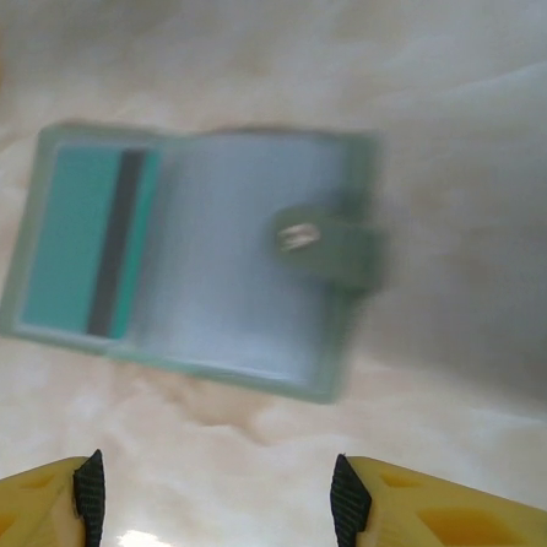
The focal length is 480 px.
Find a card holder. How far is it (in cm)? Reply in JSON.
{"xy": [218, 256], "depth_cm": 20.5}
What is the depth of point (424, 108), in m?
0.183
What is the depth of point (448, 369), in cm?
16.9
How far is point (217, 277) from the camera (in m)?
0.204
